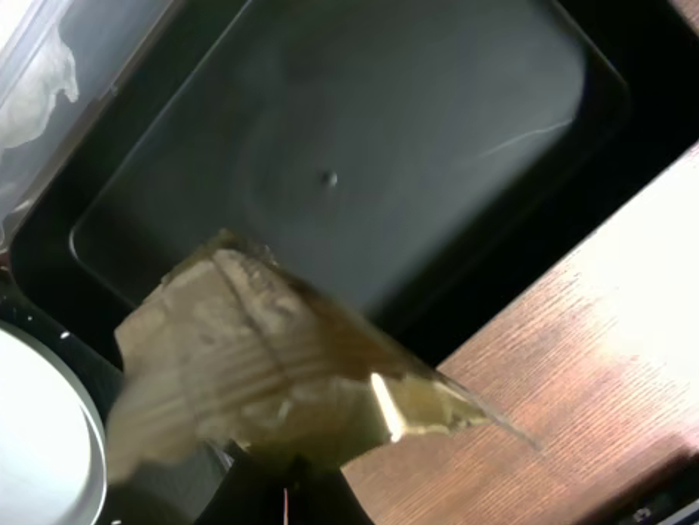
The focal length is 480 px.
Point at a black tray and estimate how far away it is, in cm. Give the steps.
Location: (280, 95)
Edge pixels: (53, 182), (645, 182)
Size in the image = 645 - 53 = 592 px
Physical size ≈ 25.7 cm
Depth = focal length * physical size / size in the image = 480 * 25.7 / 592 = 20.8 cm
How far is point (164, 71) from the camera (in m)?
0.22
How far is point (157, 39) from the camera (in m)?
0.20
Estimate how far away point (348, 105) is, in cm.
22.6
